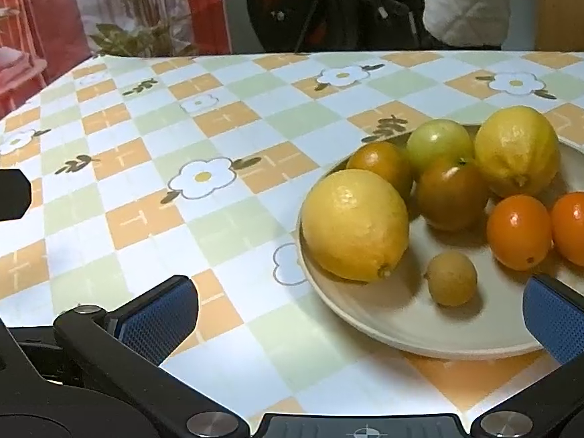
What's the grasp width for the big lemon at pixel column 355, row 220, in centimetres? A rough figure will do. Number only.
6
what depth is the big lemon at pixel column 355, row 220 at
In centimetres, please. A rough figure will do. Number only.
25
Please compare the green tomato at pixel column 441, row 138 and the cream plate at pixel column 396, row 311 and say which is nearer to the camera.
cream plate
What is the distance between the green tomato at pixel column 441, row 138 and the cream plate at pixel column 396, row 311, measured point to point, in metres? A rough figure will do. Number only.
0.12
